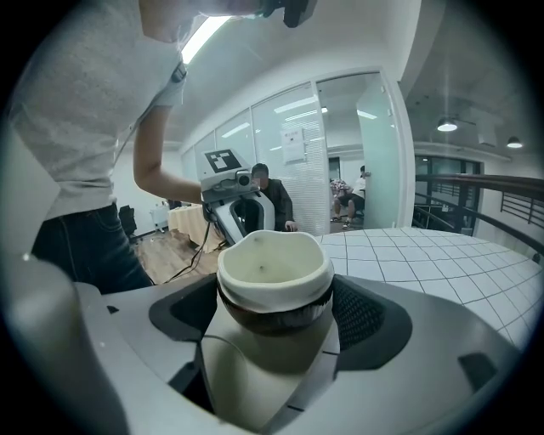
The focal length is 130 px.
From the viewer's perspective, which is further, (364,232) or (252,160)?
(252,160)

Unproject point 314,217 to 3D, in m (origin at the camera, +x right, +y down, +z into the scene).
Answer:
(0.601, 0.070, 1.794)

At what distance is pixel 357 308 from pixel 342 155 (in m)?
3.989

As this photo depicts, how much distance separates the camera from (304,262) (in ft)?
0.377

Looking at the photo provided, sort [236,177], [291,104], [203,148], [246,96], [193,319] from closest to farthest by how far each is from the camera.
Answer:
1. [193,319]
2. [236,177]
3. [291,104]
4. [246,96]
5. [203,148]

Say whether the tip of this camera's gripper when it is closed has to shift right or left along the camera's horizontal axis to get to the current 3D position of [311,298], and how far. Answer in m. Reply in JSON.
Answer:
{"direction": "right", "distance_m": 0.035}

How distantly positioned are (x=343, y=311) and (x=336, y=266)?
163mm

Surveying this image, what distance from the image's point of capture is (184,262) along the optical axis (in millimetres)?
1730

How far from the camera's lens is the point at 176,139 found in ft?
10.400

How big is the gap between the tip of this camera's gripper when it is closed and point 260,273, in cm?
2.9

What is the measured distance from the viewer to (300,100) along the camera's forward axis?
132.8 cm

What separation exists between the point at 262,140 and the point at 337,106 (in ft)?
8.365

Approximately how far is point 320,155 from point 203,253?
2.339m

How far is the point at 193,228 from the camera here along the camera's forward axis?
1905 mm

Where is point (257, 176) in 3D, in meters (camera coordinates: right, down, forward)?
(-0.163, -0.404, 1.350)

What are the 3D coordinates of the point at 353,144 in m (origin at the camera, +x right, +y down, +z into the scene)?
(2.182, -1.881, 2.854)

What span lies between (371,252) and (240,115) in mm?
2504

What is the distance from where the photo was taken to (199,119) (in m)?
2.385

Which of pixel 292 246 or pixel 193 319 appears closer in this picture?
pixel 193 319

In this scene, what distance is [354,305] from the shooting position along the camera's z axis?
2.59 inches

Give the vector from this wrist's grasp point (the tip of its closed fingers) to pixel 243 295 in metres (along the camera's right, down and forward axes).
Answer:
(-0.013, 0.004, -0.029)

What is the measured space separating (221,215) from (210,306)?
0.118 metres

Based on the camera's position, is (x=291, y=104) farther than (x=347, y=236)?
Yes

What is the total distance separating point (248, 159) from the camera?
2043mm

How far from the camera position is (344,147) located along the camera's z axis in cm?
301.0

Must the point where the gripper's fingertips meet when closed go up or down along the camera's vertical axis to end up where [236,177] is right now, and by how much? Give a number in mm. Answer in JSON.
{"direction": "up", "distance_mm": 111}

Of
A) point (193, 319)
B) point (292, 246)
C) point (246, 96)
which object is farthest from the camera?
point (246, 96)
